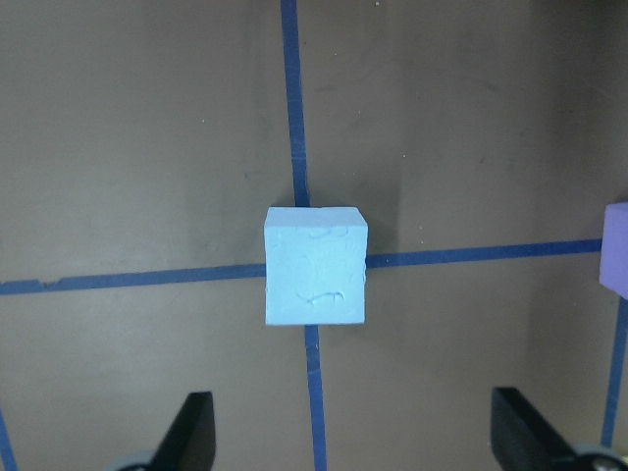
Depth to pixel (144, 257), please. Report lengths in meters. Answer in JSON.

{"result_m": 0.32}

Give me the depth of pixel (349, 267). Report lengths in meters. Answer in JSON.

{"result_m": 0.26}

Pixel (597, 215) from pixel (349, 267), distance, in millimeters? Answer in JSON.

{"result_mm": 191}

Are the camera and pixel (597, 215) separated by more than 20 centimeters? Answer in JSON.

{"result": true}

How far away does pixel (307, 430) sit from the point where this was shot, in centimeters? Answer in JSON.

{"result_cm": 36}

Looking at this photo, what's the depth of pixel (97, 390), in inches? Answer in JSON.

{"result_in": 14}

